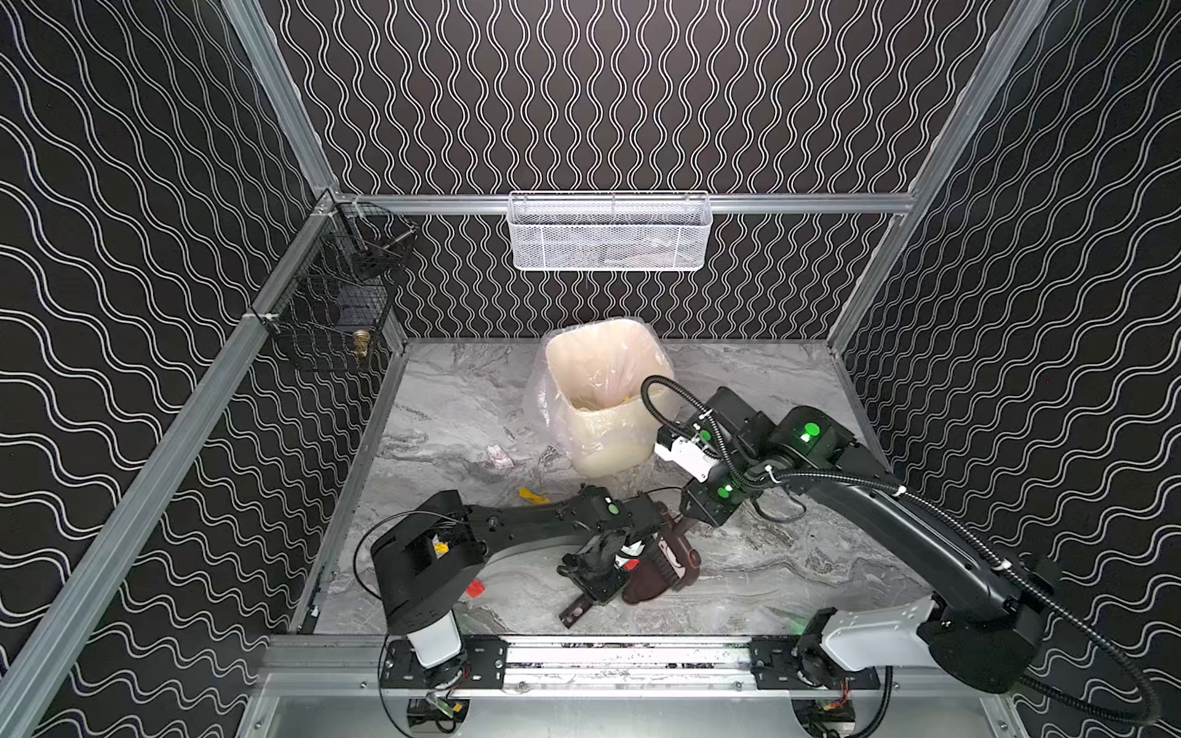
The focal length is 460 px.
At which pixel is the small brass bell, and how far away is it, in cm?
(361, 337), 83.1 cm
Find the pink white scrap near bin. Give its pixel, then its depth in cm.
(500, 458), 99.7 cm
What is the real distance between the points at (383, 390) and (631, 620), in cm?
83.0
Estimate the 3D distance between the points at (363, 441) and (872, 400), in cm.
123.0
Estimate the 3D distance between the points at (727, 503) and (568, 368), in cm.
44.9
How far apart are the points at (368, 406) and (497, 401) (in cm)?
33.0
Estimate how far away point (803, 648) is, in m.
0.68
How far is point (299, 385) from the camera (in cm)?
85.6
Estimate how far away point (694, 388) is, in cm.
113.7
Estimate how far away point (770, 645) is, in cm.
77.4
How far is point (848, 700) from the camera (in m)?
0.73
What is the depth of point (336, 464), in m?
0.98
